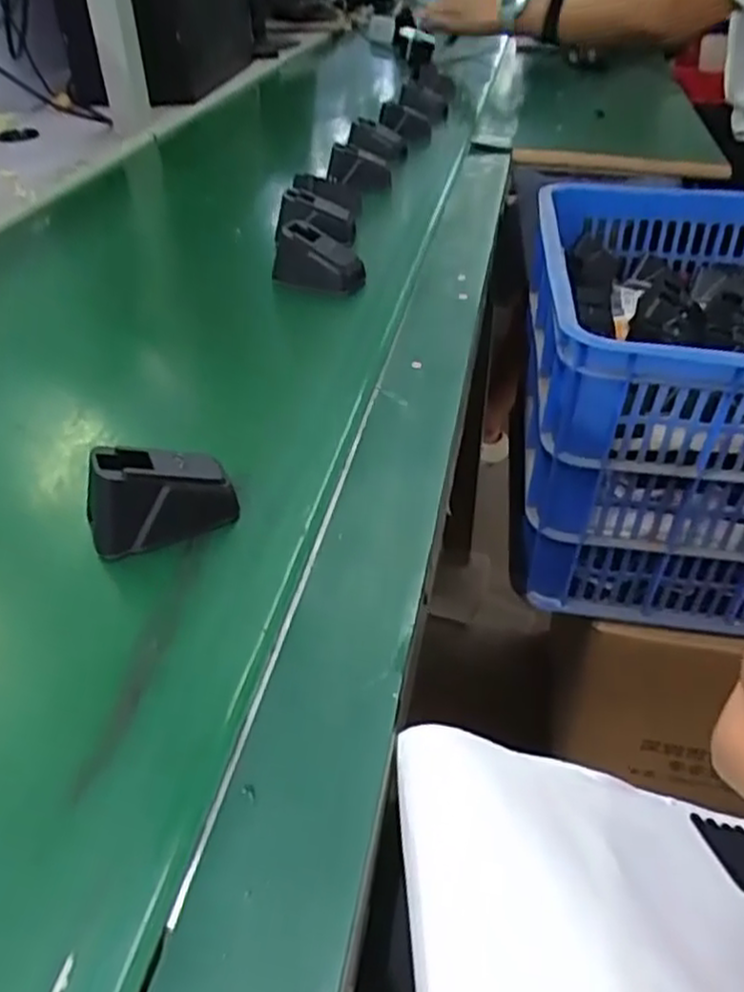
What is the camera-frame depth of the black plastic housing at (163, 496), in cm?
35.4
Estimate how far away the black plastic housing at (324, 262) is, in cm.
58.6
